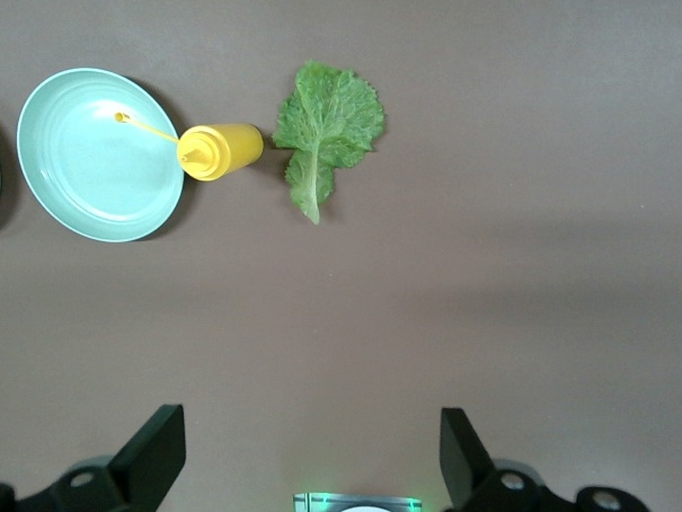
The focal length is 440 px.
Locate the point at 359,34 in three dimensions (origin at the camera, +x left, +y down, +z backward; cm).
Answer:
(-2.0, -24.2, -47.4)

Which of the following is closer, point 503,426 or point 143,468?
point 143,468

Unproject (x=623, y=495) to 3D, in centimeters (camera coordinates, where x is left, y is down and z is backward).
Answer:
(-6.3, 5.3, -9.5)

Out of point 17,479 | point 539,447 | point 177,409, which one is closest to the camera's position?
point 177,409

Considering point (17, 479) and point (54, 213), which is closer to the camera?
point (54, 213)

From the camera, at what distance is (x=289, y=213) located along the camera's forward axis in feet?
1.771

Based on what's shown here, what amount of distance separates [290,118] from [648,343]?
21.02 inches

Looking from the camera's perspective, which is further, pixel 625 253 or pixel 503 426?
pixel 503 426

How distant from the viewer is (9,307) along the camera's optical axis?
0.607 meters

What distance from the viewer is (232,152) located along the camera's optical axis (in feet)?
1.313

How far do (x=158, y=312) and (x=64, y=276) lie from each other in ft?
0.438

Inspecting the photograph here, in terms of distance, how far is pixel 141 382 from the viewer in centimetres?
62.9

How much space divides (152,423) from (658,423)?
2.285 feet

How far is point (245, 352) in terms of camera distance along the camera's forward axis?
1.976 feet

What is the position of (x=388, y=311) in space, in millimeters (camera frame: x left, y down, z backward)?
(-62, 73, -569)

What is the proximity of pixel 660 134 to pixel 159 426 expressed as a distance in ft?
1.878

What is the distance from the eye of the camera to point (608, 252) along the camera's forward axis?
52.4 cm

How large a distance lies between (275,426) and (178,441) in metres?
0.529

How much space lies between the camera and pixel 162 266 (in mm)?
572

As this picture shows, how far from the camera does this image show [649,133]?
48.2 centimetres

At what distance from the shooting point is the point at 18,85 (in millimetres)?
515

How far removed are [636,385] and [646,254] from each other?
0.185m

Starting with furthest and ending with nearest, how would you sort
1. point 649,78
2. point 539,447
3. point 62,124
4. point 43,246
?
point 539,447, point 43,246, point 62,124, point 649,78
